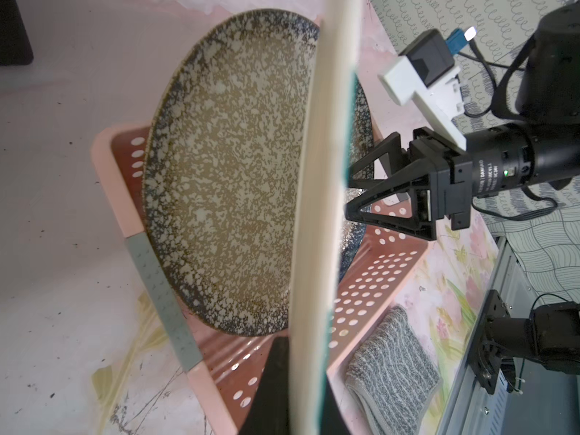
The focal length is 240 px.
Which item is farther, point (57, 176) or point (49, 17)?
point (49, 17)

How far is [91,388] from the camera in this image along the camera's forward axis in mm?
178

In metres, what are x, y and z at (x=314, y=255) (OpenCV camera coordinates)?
(0.006, 0.009, 0.062)

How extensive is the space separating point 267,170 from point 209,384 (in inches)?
6.15

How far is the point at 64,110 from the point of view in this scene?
21.1 cm

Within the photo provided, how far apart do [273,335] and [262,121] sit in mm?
195

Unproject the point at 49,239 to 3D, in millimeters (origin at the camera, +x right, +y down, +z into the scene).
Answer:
(-181, 15, 186)

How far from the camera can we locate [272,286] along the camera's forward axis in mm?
248

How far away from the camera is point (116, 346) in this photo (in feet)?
0.626

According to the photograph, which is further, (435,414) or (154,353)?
(435,414)

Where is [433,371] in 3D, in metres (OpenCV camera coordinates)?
(0.195, 0.196, 0.337)

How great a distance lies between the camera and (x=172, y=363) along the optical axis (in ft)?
0.678

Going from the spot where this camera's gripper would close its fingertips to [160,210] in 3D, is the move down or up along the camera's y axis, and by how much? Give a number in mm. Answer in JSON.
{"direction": "up", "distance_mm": 53}

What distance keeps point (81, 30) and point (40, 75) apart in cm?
6.2

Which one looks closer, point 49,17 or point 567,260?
point 49,17

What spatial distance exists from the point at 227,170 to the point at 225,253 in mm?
65

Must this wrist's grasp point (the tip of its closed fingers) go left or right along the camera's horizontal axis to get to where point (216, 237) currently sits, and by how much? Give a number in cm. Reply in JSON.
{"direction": "left", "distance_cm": 6.1}

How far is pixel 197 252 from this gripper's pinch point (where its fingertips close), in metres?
0.120

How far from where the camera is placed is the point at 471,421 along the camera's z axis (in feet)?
1.254

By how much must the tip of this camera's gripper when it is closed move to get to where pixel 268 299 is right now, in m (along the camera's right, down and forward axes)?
(-0.023, 0.028, 0.150)

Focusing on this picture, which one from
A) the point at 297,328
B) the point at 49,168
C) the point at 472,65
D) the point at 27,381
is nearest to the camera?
the point at 297,328

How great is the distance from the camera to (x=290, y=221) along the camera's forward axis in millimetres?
254

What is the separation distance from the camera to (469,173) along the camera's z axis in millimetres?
205

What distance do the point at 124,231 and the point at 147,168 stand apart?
1.47 inches

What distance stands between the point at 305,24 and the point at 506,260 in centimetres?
72.6

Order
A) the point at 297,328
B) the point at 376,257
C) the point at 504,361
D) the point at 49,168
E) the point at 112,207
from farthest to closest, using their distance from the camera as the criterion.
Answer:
the point at 504,361
the point at 376,257
the point at 49,168
the point at 112,207
the point at 297,328

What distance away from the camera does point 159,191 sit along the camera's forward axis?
0.521 ft
